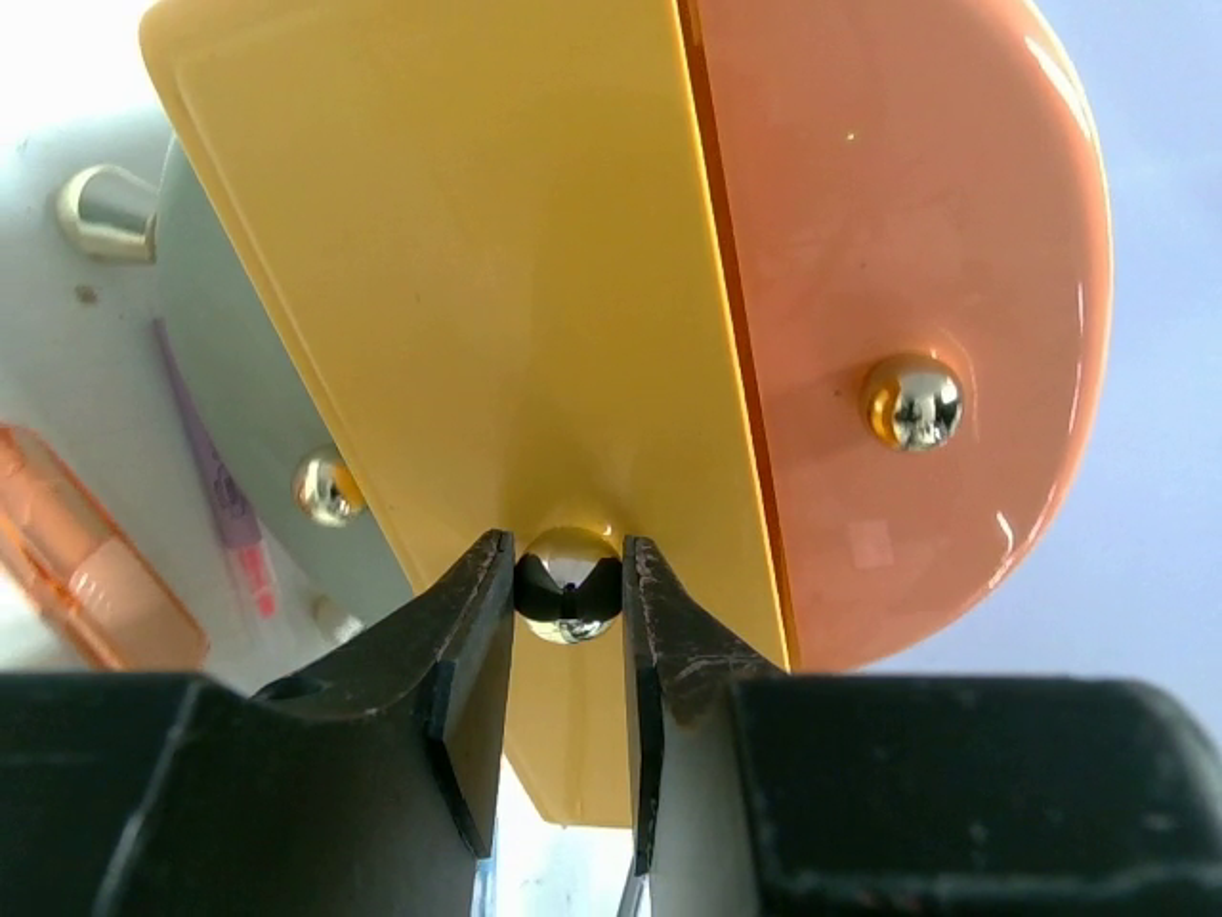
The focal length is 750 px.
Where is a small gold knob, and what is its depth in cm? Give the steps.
Location: (913, 392)
Edge pixels: (865, 403), (963, 403)
Size in the image = 963 − 865 = 98 px
True size ≈ 2.1 cm
Distance = focal length × true size / size in the image = 750 × 2.1 / 98 = 16.1 cm
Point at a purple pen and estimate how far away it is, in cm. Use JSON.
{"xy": [235, 516], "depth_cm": 24.2}
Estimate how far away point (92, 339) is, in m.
0.207
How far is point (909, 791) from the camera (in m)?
0.035
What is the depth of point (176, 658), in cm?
20.7
